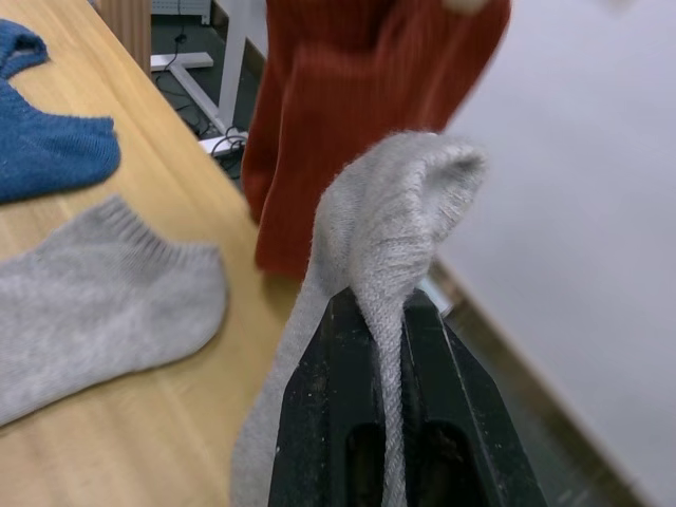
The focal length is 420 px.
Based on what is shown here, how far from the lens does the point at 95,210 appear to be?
226 millimetres

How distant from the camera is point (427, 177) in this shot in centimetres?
7.8

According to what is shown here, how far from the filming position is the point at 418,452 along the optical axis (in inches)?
2.42

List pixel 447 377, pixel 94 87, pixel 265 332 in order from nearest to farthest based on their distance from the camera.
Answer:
pixel 447 377
pixel 265 332
pixel 94 87

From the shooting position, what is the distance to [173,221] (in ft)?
0.877

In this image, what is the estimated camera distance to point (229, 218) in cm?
28.2

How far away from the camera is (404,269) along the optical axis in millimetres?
72

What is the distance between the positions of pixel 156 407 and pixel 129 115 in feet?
0.754

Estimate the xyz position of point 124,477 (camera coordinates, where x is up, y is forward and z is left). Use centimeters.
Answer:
(-9.2, 16.8, 8.6)

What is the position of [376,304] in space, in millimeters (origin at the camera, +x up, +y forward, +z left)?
(-9, 71, -7)

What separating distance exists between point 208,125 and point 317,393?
1317 mm

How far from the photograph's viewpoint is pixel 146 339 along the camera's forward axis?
0.203m

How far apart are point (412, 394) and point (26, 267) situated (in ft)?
0.740

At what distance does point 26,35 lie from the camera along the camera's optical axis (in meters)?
0.309

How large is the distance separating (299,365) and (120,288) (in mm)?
186

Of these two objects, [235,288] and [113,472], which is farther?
[235,288]

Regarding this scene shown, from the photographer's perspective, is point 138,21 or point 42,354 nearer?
point 42,354

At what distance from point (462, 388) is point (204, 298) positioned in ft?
0.624

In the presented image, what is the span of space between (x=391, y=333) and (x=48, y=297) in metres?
0.204

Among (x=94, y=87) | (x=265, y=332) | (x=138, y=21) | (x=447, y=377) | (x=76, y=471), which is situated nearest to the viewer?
(x=447, y=377)

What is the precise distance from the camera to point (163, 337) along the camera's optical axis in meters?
0.208

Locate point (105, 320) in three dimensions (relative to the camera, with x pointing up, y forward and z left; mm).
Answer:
(-34, 204, 113)
